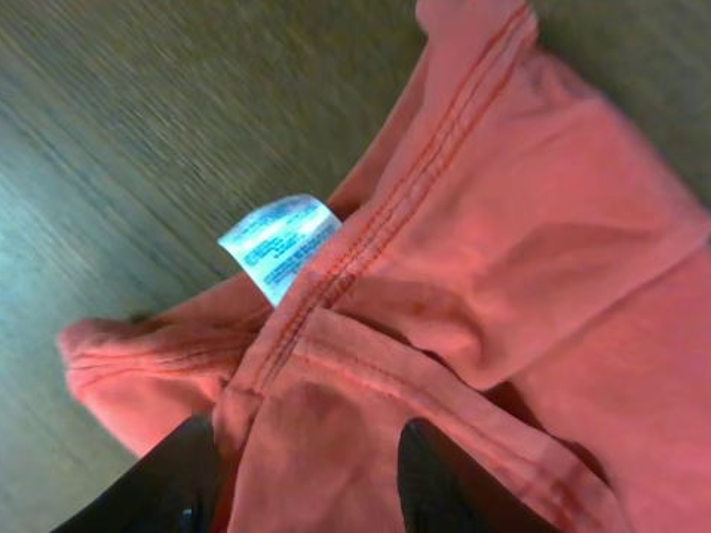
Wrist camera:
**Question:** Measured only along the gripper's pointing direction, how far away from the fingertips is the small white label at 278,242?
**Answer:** approx. 0.066 metres

